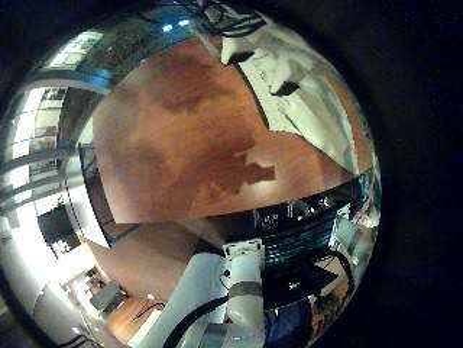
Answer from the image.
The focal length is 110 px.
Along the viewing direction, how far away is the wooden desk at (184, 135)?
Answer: About 0.252 m
